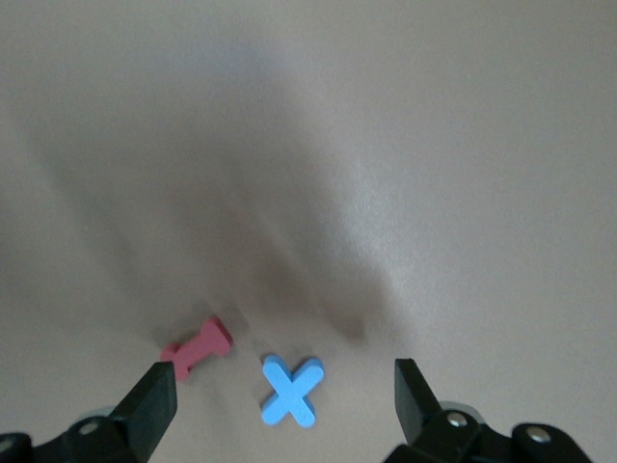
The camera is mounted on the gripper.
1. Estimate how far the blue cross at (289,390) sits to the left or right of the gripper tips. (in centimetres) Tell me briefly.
That's 0.1 centimetres to the right.
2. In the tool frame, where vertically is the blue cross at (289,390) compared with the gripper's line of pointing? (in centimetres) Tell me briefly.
That's 1.5 centimetres down, gripper frame.
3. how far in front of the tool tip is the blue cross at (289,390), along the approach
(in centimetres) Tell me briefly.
Looks like 0.9 centimetres.
